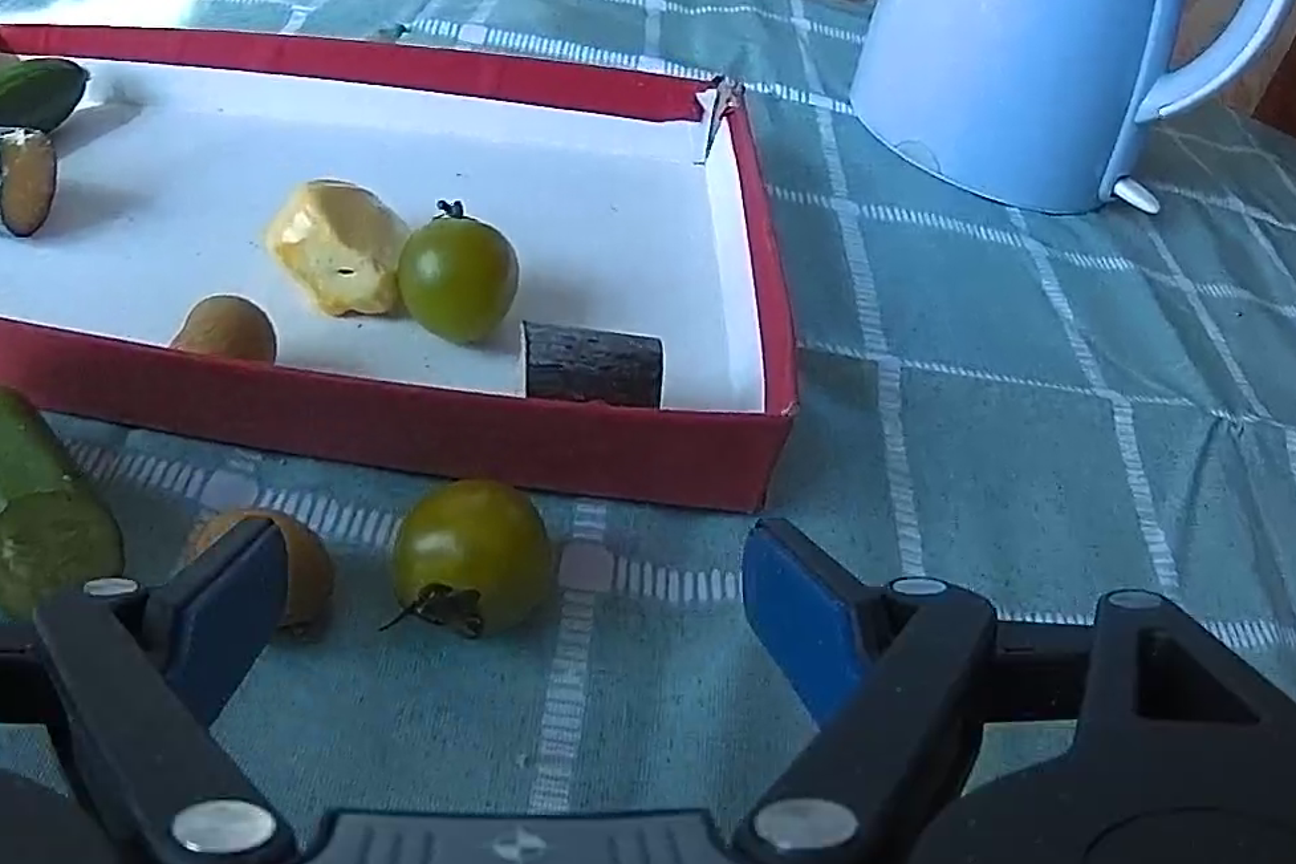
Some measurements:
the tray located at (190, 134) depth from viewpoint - 37.4 cm
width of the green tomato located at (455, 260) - 3.5 cm
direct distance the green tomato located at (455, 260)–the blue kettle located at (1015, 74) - 28.8 cm
